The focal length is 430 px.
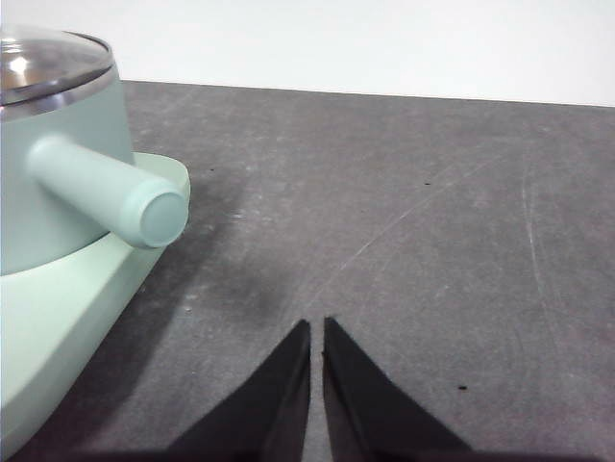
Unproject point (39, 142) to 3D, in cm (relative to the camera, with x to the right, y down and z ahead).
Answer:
(-13.2, -4.1, 20.8)

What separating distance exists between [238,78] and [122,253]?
0.508 metres

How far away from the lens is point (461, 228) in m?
0.373

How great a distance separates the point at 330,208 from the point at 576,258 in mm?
203

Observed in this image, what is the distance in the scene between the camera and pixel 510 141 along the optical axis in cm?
53.1

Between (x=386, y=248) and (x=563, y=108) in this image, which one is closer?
(x=386, y=248)

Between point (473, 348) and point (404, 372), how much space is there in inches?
1.93

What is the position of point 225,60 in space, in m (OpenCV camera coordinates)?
(-0.139, -0.263, 0.674)

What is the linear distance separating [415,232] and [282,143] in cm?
21.7

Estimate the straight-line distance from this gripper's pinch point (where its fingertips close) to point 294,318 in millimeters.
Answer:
164

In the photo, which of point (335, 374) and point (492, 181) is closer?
point (335, 374)

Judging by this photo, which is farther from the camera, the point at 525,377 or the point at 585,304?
the point at 585,304

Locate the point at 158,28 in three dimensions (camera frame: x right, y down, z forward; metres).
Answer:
(-0.238, -0.305, 0.661)

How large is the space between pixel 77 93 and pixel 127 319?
0.456 ft

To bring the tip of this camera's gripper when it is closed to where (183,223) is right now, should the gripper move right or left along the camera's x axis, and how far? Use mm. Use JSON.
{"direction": "left", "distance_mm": 59}

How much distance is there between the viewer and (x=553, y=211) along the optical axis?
401 mm

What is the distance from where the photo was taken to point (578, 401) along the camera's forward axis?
23.7cm

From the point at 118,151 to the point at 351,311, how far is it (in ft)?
0.577

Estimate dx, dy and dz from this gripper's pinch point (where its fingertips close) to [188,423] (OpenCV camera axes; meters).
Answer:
(-0.065, 0.069, 0.099)

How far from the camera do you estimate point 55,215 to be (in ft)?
0.747

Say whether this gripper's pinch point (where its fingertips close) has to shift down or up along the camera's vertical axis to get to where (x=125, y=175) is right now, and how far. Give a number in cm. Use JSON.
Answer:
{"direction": "up", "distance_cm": 5.2}

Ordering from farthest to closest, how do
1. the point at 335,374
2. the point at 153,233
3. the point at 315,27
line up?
1. the point at 315,27
2. the point at 153,233
3. the point at 335,374

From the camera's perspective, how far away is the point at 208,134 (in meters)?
0.529

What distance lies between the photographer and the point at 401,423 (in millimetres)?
72

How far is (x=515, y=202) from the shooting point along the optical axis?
41.3cm

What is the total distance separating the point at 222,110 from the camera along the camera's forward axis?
1.975 ft

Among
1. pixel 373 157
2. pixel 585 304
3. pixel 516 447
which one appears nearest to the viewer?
pixel 516 447
